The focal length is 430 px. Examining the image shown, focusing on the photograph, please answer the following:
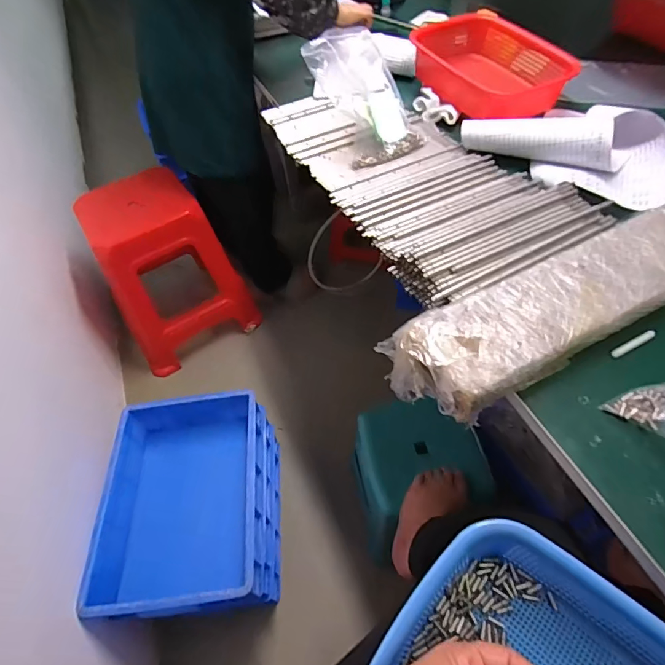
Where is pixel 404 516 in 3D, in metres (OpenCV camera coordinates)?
(0.131, 0.334, 0.779)

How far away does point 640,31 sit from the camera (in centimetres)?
87.7

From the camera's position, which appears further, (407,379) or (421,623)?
(407,379)

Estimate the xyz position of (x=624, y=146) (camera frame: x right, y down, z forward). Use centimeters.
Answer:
(44.7, -28.5, 65.8)

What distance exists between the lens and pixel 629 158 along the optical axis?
64.2 centimetres

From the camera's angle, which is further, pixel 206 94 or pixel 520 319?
pixel 206 94

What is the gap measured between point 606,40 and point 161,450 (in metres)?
1.330

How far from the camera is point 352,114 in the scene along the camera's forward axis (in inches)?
27.13

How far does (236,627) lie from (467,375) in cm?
85.4

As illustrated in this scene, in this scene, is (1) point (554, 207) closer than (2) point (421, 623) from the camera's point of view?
No

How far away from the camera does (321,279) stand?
150.7 centimetres

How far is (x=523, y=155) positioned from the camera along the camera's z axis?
67.8 cm

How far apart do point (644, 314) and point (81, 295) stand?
1.483 meters

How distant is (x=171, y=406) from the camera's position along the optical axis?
0.993m

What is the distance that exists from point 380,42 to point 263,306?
34.56 inches

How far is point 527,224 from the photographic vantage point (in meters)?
0.545

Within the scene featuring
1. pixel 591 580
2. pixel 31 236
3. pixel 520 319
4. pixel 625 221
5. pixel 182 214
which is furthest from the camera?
pixel 31 236

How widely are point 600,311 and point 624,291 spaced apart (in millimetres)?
45

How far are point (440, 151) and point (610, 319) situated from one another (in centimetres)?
41.7

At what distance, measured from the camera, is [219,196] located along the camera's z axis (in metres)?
1.328

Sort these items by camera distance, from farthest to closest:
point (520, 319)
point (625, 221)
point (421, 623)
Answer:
1. point (625, 221)
2. point (520, 319)
3. point (421, 623)

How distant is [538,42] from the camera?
80.7cm

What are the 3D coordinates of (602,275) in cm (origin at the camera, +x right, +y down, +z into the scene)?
(30.4, -6.5, 48.4)
